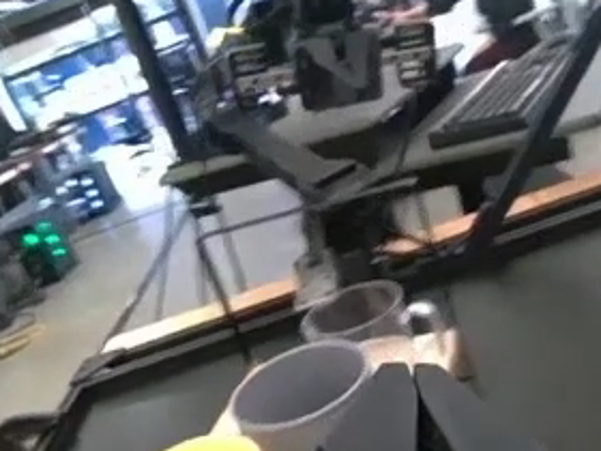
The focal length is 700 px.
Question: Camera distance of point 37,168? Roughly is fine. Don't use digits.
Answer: five hundred eighteen centimetres

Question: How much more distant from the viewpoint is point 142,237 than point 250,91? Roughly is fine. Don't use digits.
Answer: four hundred fifty-eight centimetres

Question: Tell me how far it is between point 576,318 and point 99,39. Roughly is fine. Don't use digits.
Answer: five hundred twenty-three centimetres

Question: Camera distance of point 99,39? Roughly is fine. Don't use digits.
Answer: five hundred thirty-three centimetres

